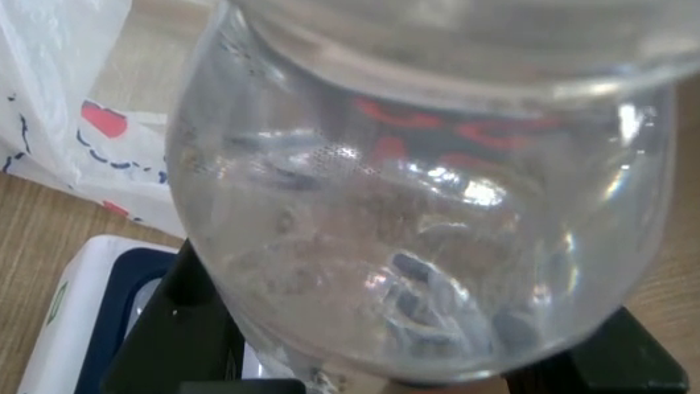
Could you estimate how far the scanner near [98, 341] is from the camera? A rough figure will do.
roughly 6 inches
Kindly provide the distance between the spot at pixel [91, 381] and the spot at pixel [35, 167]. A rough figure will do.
roughly 5 inches
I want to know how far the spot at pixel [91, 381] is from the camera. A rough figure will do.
roughly 6 inches
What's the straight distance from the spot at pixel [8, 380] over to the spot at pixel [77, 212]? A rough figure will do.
roughly 3 inches
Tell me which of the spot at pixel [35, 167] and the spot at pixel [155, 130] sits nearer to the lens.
the spot at pixel [35, 167]
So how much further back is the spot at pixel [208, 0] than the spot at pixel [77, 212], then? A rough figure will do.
roughly 3 inches
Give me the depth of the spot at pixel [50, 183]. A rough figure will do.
roughly 9 inches
